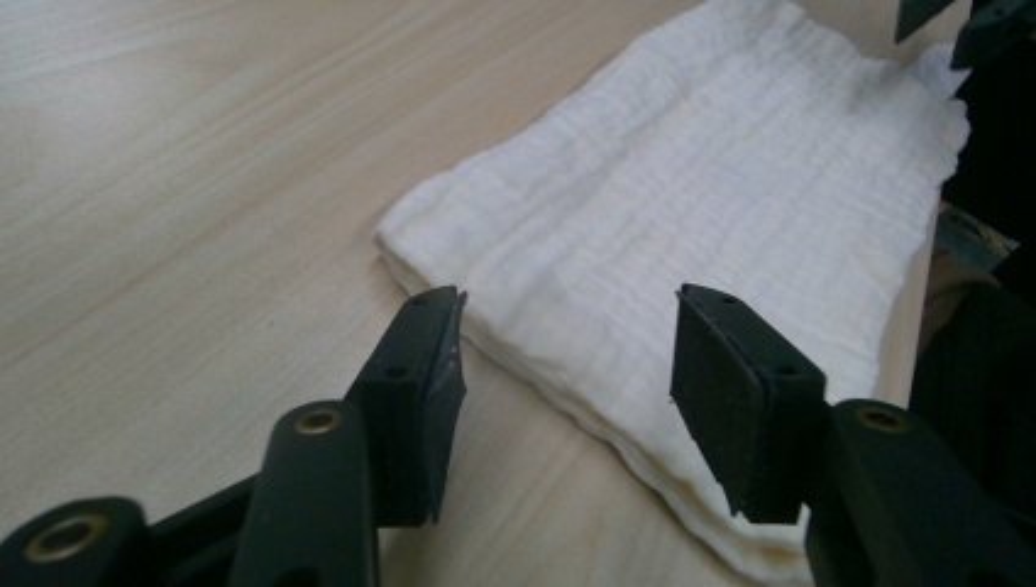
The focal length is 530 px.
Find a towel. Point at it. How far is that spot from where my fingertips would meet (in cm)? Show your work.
Where the fingertips would meet: pixel (563, 329), depth ≈ 11.4 cm
Towel: pixel (712, 245), depth ≈ 17.7 cm
Ahead = object depth - fingertip depth = 17.7 - 11.4 = 6.3 cm
Right of the fingertips ≈ 5.5 cm
Down from the fingertips ≈ -2.3 cm
Straight-line distance = √(ahead² + right² + down²) = √(6.3² + 5.5² + (-2.3)²) = 8.7 cm
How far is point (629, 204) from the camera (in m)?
0.174
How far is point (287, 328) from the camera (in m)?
0.131
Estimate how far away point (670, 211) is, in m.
0.178
